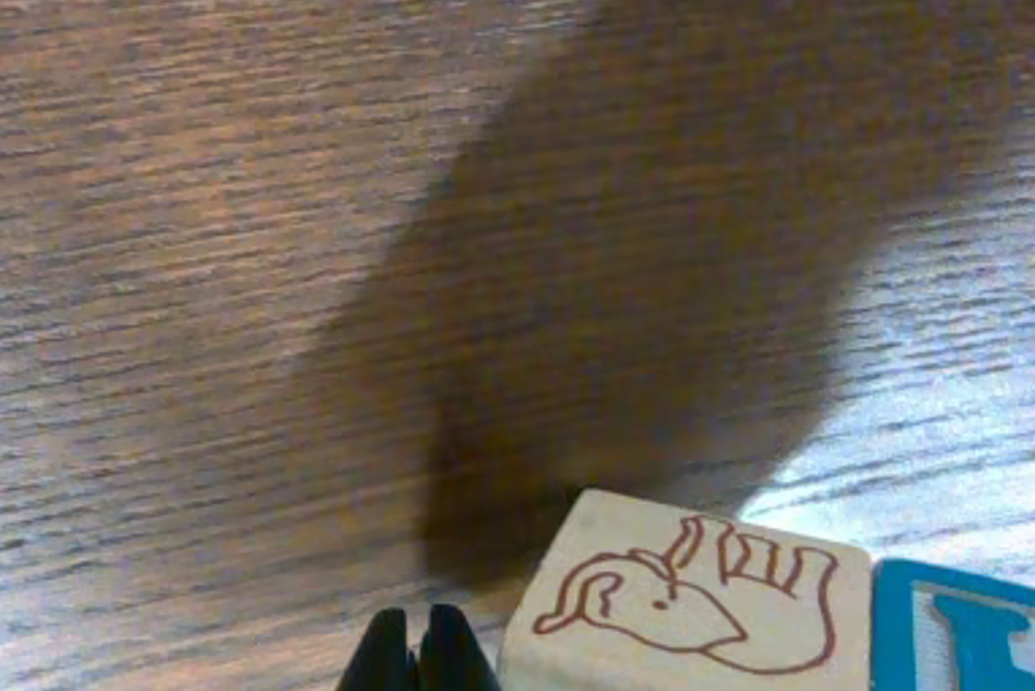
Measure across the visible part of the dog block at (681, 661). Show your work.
Actual size ~ 3.3 cm
Edges: (502, 657), (868, 666)
Size in pixels = sqrt((868 - 502)**2 + (666 - 657)**2) = 366 px
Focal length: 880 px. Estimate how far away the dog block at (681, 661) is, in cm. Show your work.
Depth = focal length * actual size / size in pixels = 880 * 3.3 / 366 = 7.9 cm
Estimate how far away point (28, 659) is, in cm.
9.7
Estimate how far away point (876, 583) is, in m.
0.088
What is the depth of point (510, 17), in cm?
8.2
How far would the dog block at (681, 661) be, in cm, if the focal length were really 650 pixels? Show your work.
Depth = focal length * actual size / size in pixels = 650 * 3.3 / 366 = 5.9 cm
